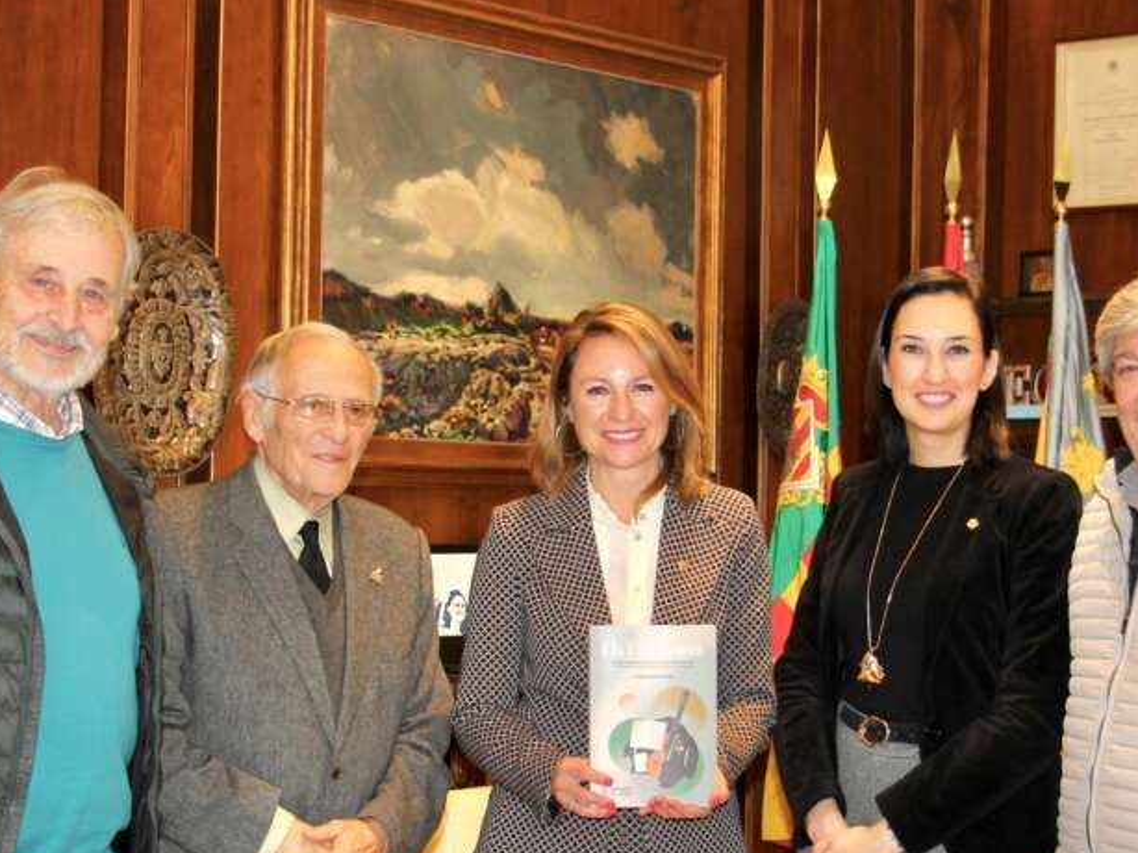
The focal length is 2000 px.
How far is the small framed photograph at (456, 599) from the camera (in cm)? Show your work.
Edge pixels: (454, 551), (455, 637)
True span ~ 22.8 cm
Span in the image = sqrt((455 - 454)**2 + (637 - 551)**2) = 86 px
Distance from the camera = focal length * true span / span in the image = 2000 * 22.8 / 86 = 530.2 cm
